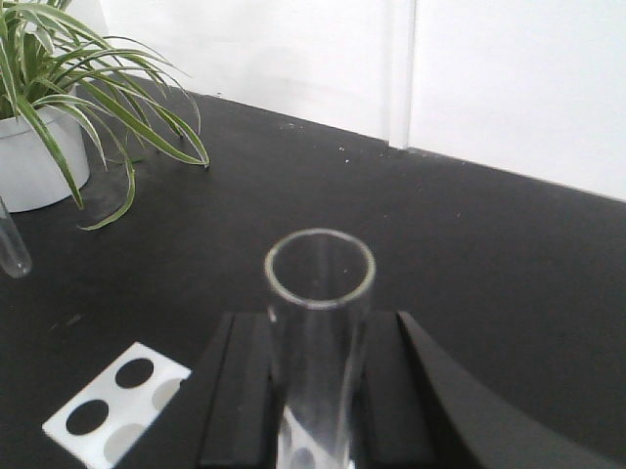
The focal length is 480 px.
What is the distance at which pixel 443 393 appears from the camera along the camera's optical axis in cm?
8.1

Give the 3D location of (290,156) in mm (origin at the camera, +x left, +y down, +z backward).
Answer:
(38, -93, -724)

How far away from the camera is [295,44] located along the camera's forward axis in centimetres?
77.0

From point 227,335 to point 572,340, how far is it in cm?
40.6

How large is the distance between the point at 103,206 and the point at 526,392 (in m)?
0.528

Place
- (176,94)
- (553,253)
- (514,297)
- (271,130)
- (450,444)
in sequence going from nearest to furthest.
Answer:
1. (450,444)
2. (514,297)
3. (553,253)
4. (271,130)
5. (176,94)

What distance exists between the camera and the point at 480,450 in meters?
0.067

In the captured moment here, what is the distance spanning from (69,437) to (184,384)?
224mm

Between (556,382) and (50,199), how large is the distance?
615mm

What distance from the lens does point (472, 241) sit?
0.539 metres

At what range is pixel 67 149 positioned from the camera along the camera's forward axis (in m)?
0.633

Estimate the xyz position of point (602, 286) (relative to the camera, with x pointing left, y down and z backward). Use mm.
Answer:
(-277, 66, -473)

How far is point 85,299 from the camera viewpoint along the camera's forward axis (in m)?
0.487

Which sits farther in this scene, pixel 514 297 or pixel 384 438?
pixel 514 297

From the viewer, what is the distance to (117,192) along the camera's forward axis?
65.8cm

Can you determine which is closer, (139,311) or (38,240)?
(139,311)

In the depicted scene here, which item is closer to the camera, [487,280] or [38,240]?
[487,280]

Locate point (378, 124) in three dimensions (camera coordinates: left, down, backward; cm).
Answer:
(-9.7, -14.5, -74.6)

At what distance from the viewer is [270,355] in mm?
98

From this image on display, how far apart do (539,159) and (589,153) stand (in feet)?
0.186

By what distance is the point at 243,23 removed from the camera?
817 mm

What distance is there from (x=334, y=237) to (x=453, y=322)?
0.382 m

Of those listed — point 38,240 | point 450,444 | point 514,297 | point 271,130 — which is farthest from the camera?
point 271,130
